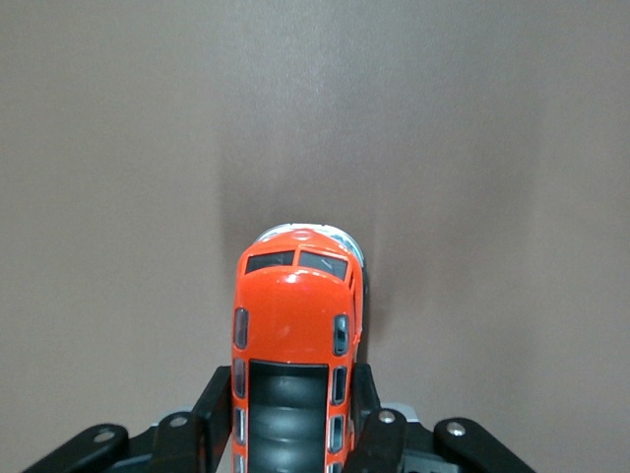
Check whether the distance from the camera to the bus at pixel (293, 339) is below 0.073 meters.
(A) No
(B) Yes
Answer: A
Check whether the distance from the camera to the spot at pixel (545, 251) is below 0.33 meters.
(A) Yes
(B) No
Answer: A
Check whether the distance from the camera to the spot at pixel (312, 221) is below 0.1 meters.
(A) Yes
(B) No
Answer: B
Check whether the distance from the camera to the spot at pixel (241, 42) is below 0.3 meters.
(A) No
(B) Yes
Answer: B
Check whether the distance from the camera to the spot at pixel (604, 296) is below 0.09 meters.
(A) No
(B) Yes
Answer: A
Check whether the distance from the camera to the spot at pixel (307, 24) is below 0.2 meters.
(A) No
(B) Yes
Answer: B
